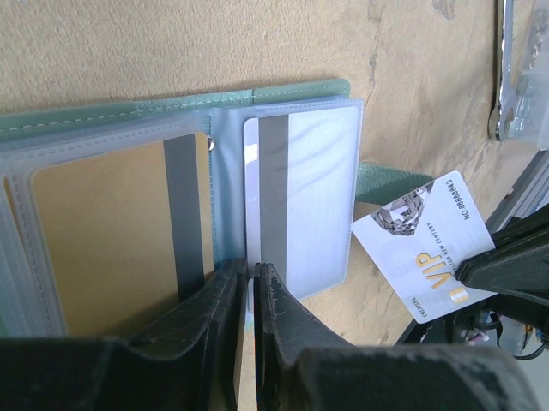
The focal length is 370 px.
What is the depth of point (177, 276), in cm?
11.6
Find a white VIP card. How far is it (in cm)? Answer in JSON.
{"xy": [423, 233], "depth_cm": 17.8}
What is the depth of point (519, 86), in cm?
34.7
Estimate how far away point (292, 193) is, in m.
0.153
